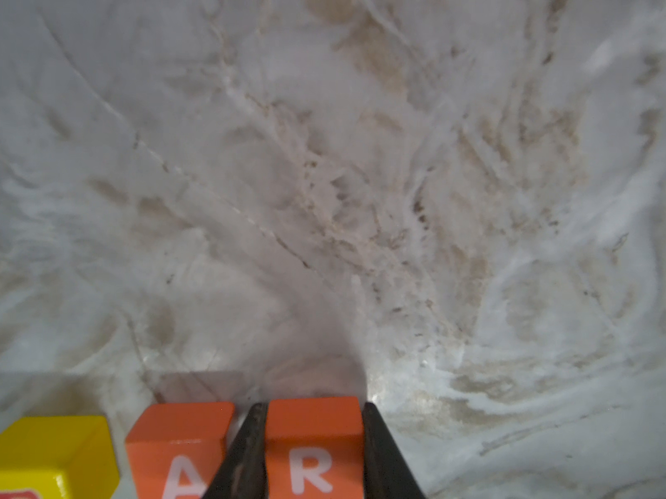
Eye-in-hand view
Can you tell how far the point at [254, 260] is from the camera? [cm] 8.2
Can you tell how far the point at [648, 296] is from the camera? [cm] 9.7
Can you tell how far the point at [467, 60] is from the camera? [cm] 7.6
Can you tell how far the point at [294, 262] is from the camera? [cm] 8.3
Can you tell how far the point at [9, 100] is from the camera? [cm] 6.7
